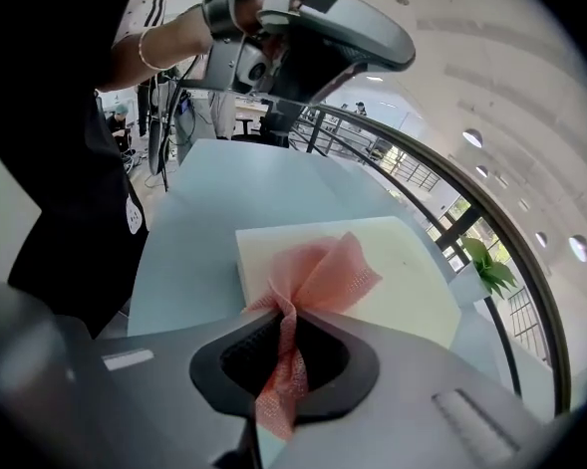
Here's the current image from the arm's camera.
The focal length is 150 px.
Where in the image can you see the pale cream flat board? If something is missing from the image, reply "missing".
(398,277)
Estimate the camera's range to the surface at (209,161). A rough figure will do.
35 cm
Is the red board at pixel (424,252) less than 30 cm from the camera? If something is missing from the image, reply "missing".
missing
